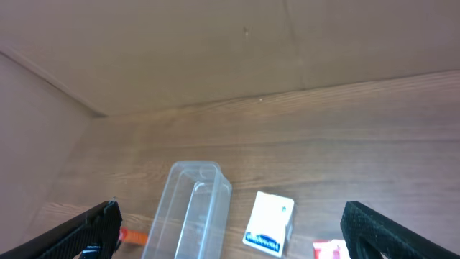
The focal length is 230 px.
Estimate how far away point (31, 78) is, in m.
0.84
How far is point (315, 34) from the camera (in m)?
0.49
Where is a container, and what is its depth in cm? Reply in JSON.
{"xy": [187, 231], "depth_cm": 56.4}
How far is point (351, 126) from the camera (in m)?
0.54
